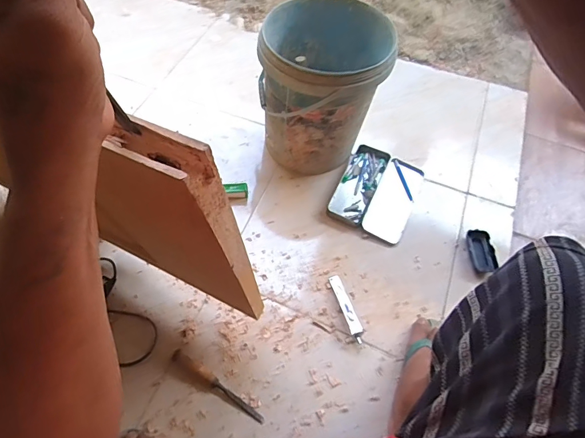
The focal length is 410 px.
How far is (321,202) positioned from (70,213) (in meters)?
0.888

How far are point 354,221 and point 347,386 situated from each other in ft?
1.281

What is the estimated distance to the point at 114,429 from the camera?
0.921 feet

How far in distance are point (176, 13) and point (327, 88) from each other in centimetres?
99.9

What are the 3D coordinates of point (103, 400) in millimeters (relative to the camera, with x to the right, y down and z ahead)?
(-126, 120, 266)

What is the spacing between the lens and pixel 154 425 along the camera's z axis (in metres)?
0.800

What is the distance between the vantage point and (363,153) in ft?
3.923

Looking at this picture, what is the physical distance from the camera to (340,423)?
33.82 inches

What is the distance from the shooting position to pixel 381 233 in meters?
1.085

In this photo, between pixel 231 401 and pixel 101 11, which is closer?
pixel 231 401

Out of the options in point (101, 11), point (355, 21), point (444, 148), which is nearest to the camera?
point (355, 21)

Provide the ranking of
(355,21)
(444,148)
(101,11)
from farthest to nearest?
(101,11)
(444,148)
(355,21)

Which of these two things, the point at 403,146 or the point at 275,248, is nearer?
the point at 275,248

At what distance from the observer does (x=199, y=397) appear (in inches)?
33.08

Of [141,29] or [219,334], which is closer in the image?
[219,334]

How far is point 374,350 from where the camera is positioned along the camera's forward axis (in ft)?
3.069

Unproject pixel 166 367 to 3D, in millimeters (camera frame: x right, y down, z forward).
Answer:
(-268, 309, 851)

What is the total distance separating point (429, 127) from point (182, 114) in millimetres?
731

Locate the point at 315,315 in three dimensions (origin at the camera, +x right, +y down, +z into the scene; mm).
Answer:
(46, 214, 956)

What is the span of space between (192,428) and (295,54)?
0.910m

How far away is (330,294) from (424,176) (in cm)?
45.3

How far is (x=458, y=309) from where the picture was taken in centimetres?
57.3

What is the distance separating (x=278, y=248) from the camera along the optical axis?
1.028m
